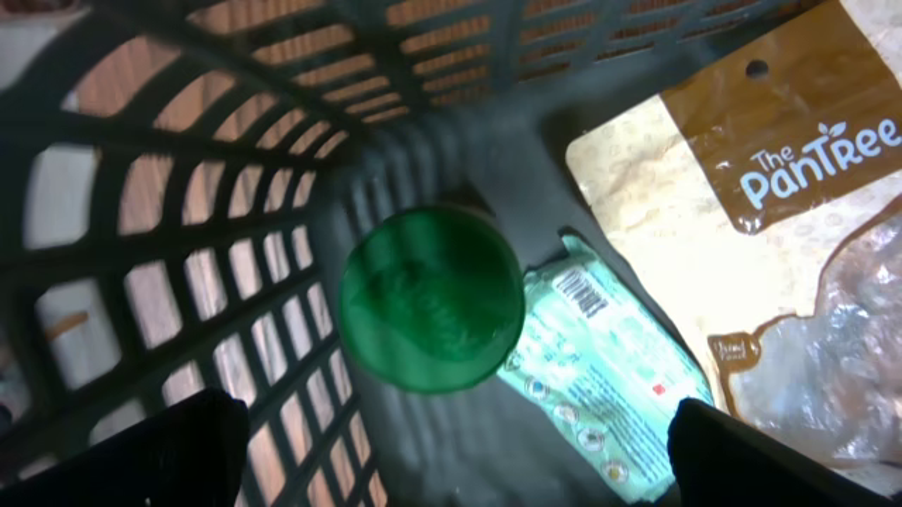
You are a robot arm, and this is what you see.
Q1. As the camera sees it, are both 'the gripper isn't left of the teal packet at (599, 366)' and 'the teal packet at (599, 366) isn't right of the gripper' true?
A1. no

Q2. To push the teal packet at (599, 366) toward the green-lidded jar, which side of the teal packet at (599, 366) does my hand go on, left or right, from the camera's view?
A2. right

